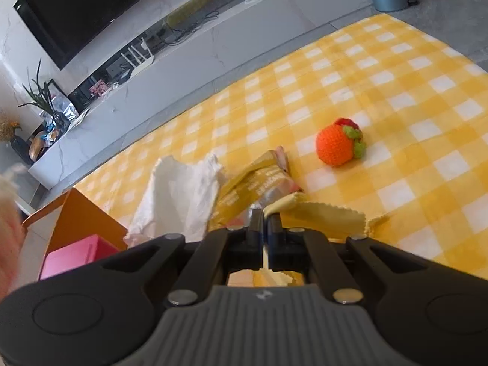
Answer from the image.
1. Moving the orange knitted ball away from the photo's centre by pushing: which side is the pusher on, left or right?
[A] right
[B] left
B
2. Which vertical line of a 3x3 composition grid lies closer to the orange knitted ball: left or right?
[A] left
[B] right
B
